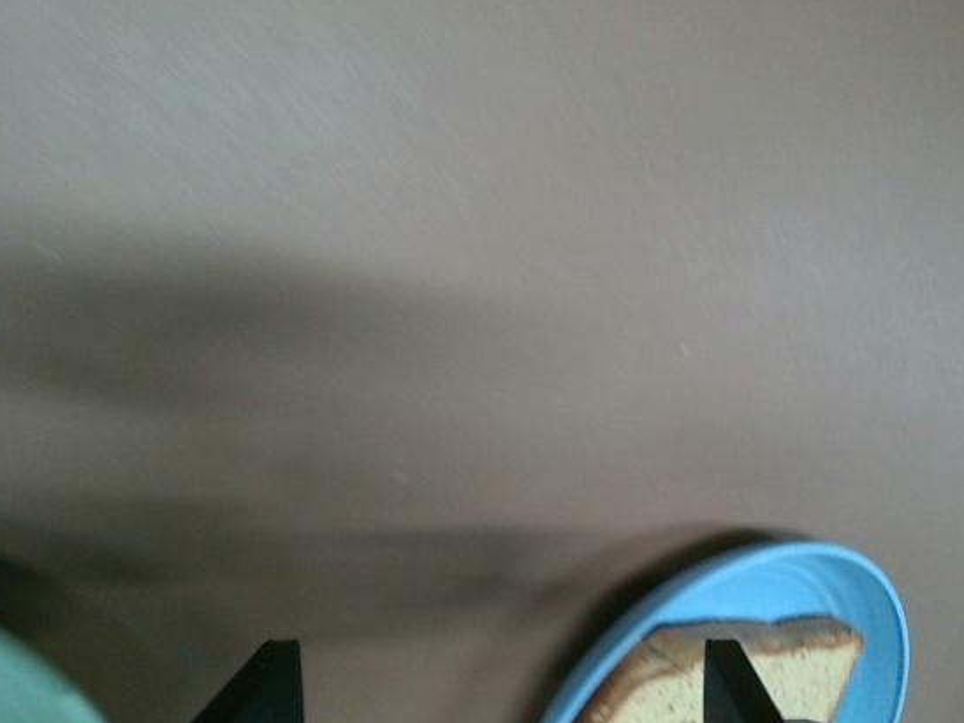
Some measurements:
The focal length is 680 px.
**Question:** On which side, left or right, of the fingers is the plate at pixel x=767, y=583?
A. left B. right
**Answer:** B

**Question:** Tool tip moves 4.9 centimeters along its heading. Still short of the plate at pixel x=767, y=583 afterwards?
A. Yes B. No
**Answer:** A

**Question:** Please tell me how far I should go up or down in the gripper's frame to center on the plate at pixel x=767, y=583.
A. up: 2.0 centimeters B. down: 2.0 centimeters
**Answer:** B

